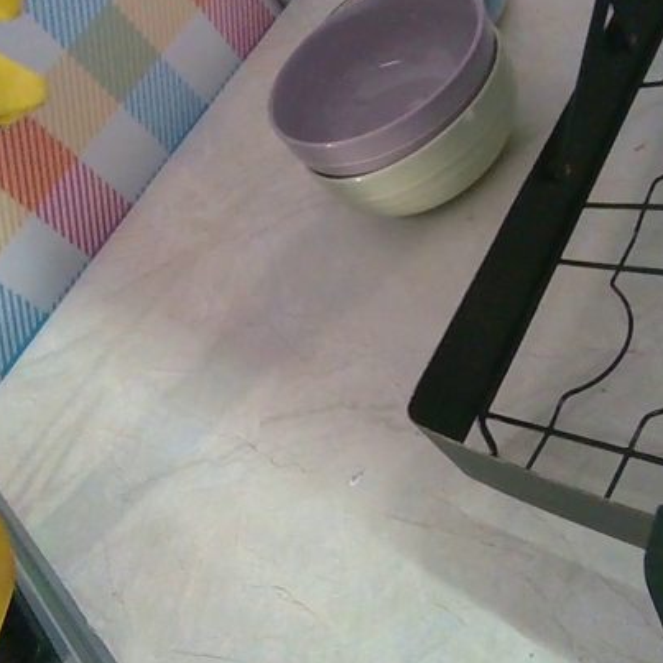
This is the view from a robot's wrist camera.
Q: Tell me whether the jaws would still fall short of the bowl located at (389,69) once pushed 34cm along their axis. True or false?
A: True.
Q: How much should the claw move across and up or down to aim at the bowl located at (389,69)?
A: 4.8cm to the right and 1.4cm up.
